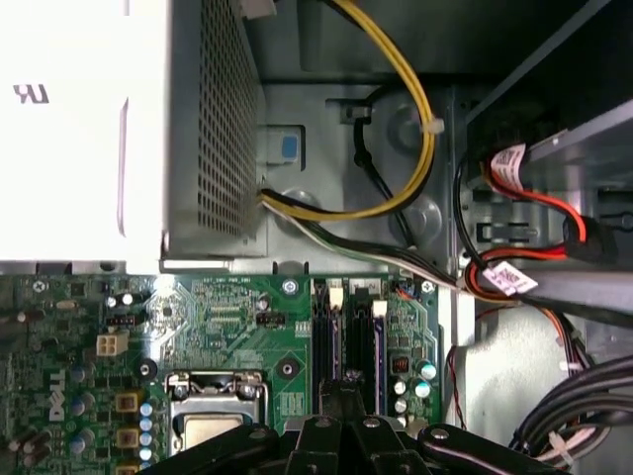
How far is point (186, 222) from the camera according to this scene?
0.078 m

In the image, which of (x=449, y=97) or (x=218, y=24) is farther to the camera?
(x=449, y=97)

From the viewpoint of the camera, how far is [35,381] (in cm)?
20.5

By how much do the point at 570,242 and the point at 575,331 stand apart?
6.3 cm

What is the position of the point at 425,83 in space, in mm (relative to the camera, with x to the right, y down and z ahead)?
(62, -89, 218)

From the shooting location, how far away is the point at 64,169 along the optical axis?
0.220 feet

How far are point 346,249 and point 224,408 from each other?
0.337 ft

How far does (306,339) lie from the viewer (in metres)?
0.208

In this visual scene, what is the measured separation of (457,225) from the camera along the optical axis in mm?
153

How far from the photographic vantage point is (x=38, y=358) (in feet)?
0.674

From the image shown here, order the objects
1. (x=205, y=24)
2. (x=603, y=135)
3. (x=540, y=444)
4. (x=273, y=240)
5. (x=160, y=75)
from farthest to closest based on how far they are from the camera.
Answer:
(x=273, y=240) > (x=540, y=444) > (x=603, y=135) > (x=205, y=24) > (x=160, y=75)

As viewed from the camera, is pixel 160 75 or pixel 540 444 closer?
pixel 160 75

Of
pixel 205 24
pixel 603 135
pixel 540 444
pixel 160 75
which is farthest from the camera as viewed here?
pixel 540 444

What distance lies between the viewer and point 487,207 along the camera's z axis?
0.217m

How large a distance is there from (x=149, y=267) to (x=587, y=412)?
21.2 cm

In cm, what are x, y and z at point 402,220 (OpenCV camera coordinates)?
(4.8, -1.3, 21.8)

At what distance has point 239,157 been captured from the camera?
0.140 metres

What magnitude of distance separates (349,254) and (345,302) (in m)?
0.025

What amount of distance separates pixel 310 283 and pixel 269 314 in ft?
0.087

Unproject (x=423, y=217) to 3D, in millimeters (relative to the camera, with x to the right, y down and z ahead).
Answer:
(61, -15, 221)

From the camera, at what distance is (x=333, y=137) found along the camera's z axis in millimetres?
223

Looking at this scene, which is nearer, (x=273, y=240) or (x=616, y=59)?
(x=616, y=59)

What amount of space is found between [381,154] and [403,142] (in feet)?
0.048
